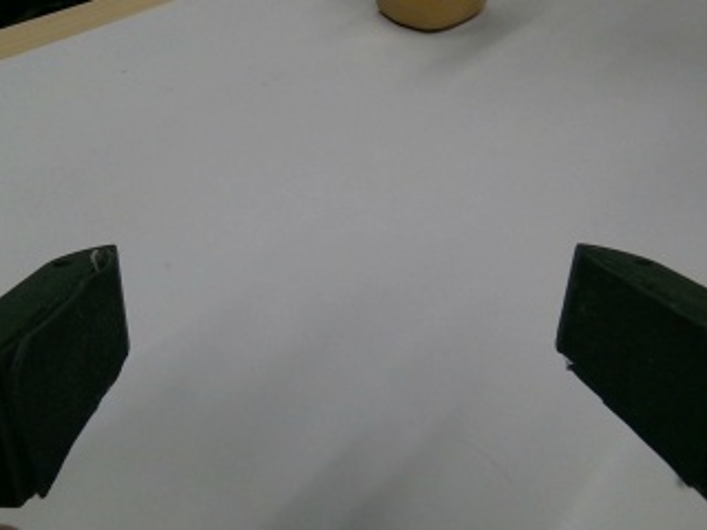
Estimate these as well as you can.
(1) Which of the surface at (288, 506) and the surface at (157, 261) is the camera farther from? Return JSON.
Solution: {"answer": "surface at (157, 261)"}
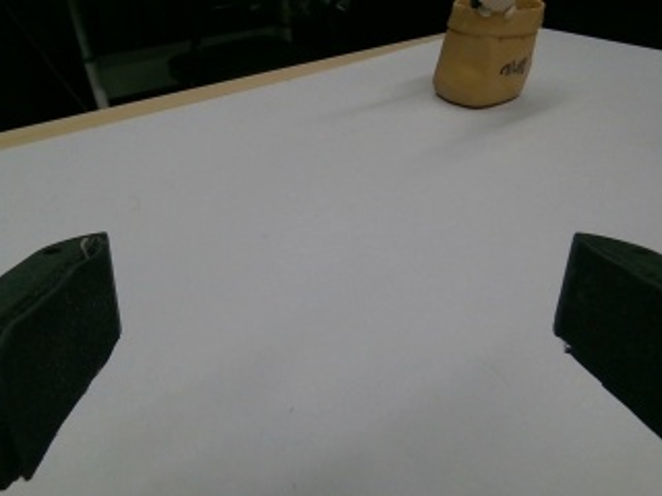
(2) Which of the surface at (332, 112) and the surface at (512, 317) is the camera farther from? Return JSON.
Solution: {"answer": "surface at (332, 112)"}
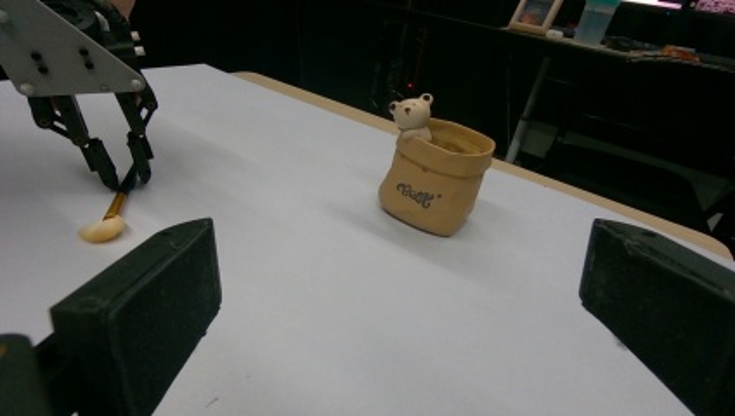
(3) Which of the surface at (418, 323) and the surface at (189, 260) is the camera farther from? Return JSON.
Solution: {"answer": "surface at (418, 323)"}
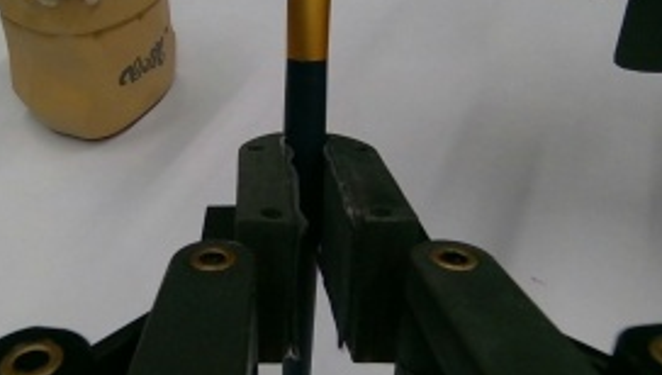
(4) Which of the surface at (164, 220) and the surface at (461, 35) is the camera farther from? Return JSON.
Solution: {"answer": "surface at (461, 35)"}
